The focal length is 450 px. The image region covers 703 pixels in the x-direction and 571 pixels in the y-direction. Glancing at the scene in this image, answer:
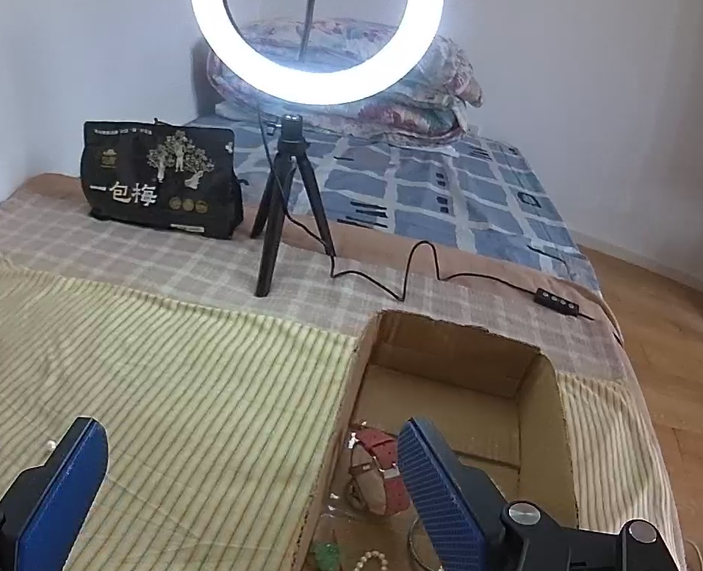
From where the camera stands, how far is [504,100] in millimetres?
1516

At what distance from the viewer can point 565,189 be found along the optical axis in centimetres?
162.8

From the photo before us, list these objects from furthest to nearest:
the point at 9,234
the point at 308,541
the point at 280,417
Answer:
1. the point at 9,234
2. the point at 280,417
3. the point at 308,541

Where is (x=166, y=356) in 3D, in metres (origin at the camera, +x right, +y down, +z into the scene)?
(-0.168, 0.065, 0.387)

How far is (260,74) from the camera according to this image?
1.436 feet

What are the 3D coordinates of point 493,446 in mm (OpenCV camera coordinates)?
(127, 133, 359)

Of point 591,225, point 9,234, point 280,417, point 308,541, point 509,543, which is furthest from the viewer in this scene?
point 591,225

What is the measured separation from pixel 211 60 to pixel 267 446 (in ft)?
3.592

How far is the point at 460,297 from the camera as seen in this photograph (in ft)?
1.846

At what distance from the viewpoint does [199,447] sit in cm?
31.4

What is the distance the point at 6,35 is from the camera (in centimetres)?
47.9

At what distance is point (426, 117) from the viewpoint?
115.8 cm

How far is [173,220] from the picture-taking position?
1.891 feet

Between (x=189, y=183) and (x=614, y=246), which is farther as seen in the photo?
(x=614, y=246)

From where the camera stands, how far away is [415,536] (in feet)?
0.918

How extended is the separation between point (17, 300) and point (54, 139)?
438 millimetres

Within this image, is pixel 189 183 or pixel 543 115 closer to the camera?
pixel 189 183

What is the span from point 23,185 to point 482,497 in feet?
2.714

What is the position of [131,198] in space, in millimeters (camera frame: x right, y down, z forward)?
(-299, -125, 566)

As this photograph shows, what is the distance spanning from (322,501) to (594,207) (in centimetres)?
176.2

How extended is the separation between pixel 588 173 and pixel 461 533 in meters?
1.826

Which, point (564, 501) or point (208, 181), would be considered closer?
point (564, 501)

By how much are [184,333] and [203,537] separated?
0.215 m
